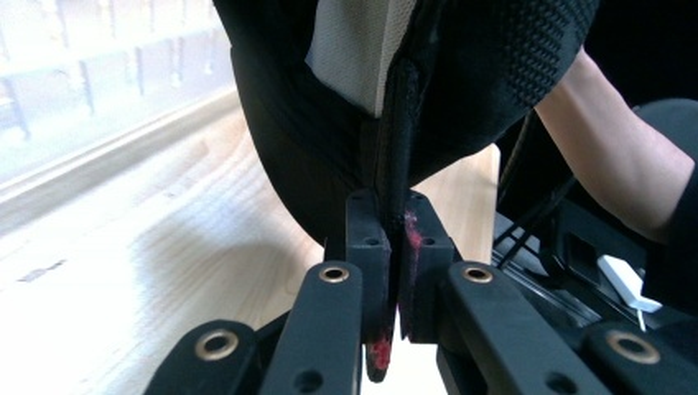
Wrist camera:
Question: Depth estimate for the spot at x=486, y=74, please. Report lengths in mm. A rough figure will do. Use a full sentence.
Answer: The range from the camera to the spot at x=486, y=74 is 77 millimeters.

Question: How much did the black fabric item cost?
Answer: I can't tell from the photo.

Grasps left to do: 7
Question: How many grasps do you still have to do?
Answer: 7 grasps

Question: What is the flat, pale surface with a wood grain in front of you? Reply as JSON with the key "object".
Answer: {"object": "tabletop"}

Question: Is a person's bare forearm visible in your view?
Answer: Yes, it is.

